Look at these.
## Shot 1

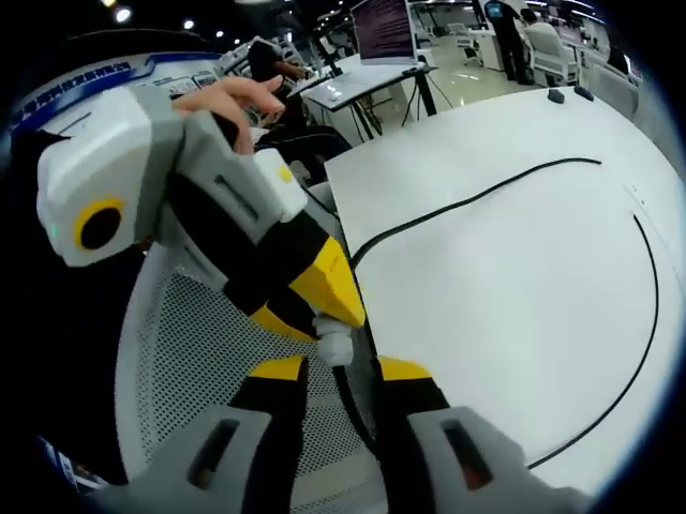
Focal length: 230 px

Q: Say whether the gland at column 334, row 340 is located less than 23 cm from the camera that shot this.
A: Yes
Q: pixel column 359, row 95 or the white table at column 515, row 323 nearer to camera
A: The white table at column 515, row 323
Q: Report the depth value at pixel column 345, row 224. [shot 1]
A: 37.7 cm
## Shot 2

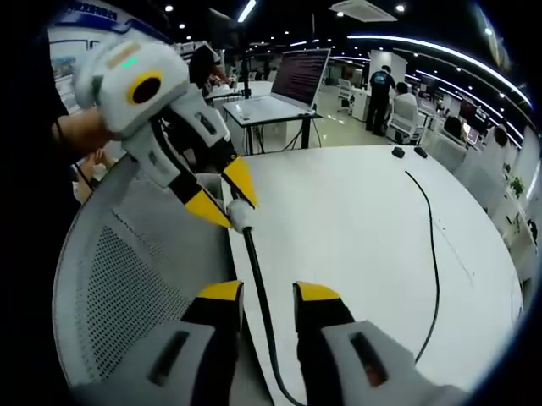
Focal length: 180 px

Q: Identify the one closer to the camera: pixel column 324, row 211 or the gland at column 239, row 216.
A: The gland at column 239, row 216
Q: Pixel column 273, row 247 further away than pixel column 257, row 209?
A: No
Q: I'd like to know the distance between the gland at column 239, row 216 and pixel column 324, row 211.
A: 30.1 cm
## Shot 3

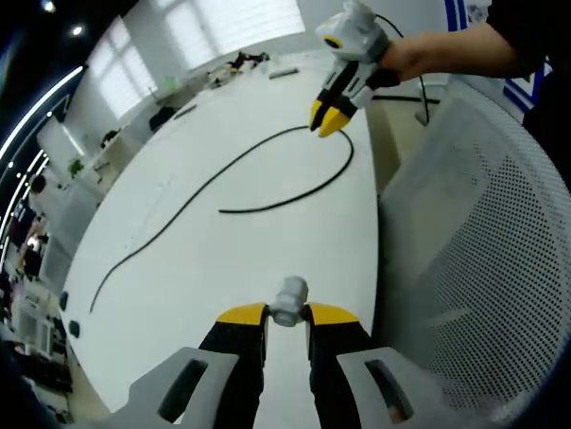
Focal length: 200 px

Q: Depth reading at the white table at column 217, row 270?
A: 31.4 cm
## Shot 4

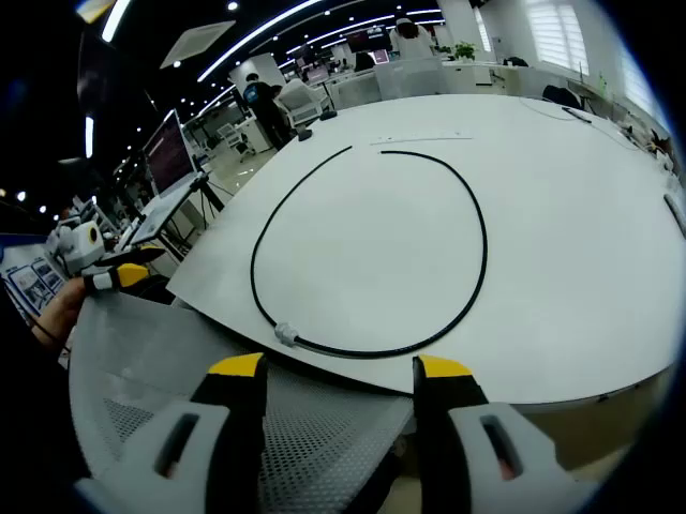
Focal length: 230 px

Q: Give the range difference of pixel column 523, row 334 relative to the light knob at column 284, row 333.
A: -10.6 cm
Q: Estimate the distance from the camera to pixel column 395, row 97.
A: 107.9 cm
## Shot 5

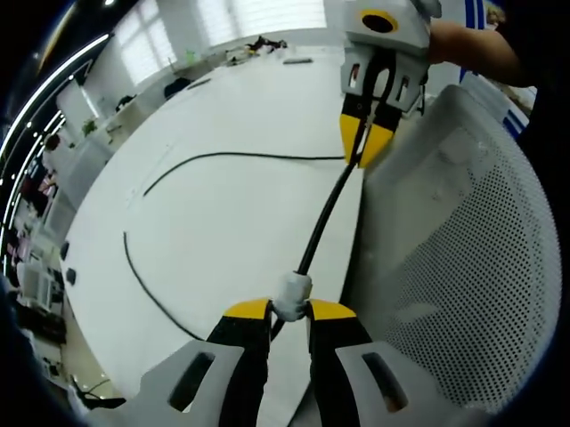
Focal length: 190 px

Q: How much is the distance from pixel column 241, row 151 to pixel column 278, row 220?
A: 20.9 cm
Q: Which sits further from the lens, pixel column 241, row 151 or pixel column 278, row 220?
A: Pixel column 241, row 151
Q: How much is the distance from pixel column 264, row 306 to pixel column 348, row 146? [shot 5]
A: 15.2 cm
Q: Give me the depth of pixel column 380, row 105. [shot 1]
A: 210.9 cm
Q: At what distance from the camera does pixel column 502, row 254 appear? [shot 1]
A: 23.0 cm
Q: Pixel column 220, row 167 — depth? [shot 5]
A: 39.1 cm
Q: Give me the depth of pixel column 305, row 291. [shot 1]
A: 9.9 cm
